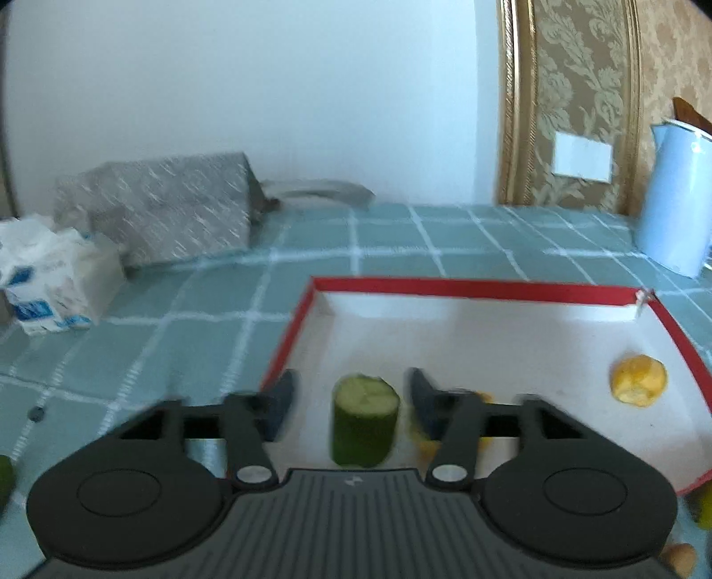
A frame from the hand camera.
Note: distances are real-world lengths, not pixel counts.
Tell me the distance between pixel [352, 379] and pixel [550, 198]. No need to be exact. Just about 64cm.
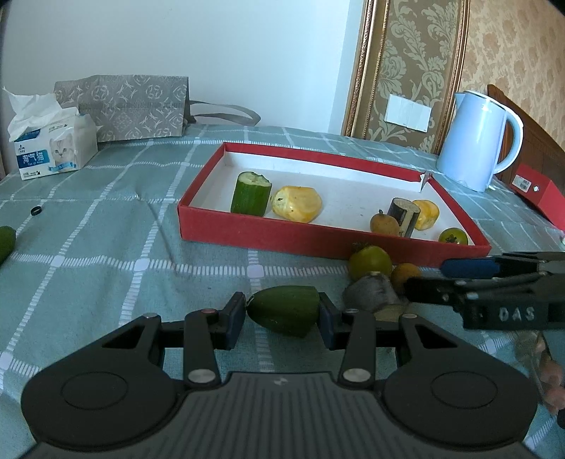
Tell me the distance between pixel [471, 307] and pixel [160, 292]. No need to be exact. Just about 20cm.
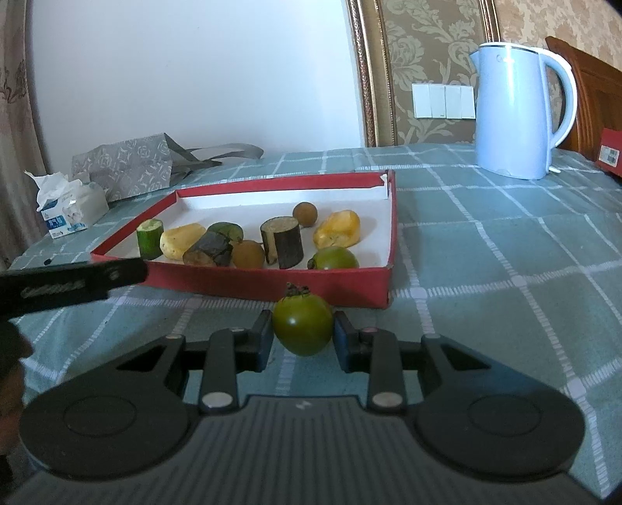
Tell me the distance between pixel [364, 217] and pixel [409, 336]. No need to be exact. Just about 16cm.
